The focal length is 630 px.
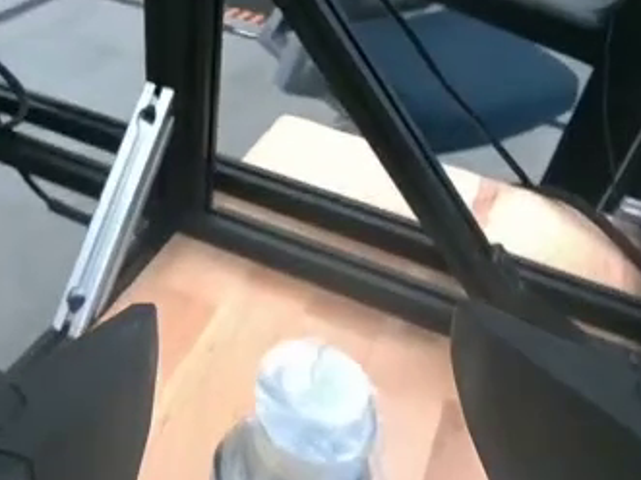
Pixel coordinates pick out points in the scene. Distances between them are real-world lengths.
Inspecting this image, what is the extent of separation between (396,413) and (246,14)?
2.44 meters

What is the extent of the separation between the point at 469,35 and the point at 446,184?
1235 mm

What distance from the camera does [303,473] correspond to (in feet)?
0.49

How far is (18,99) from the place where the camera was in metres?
0.46

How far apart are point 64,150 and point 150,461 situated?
24.2 cm

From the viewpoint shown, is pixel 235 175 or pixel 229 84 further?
pixel 229 84

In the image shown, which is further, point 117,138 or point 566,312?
point 117,138

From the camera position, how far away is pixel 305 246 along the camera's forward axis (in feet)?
1.33

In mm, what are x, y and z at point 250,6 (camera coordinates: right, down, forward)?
(-296, -980, 2591)

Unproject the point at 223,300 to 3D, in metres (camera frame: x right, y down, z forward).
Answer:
(-0.060, 0.037, 0.382)

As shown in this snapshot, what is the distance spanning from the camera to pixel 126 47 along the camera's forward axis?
229.6 centimetres

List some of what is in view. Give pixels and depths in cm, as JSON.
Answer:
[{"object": "small blue bottle", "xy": [289, 469], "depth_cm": 15.1}]

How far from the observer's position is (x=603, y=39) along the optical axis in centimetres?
68.8

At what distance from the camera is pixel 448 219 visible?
0.34 metres

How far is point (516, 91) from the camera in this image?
1304 millimetres

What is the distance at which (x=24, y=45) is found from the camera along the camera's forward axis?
2205 mm

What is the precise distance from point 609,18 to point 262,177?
45.3cm

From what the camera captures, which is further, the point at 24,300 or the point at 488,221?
the point at 24,300
